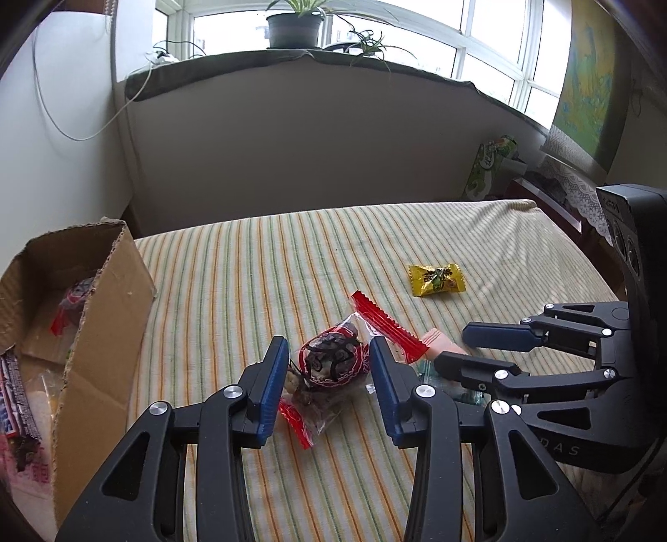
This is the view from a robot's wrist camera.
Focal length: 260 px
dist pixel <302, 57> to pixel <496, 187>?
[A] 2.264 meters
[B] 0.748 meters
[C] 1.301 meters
B
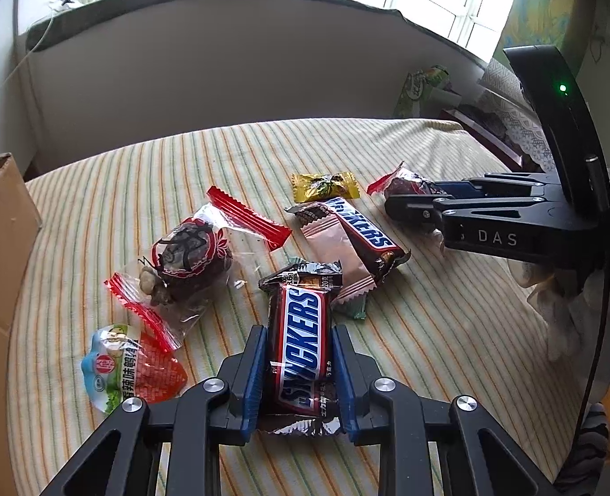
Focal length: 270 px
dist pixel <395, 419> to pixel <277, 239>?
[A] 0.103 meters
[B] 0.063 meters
A
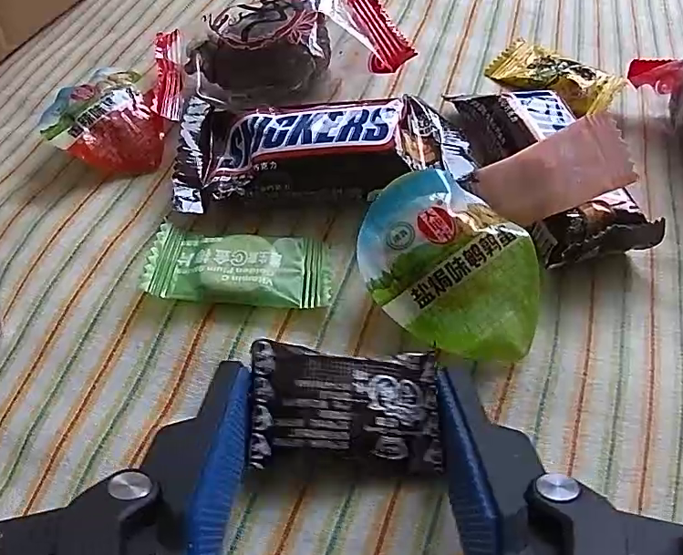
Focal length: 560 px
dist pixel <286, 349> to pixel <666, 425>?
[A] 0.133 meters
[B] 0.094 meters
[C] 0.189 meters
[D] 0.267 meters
B
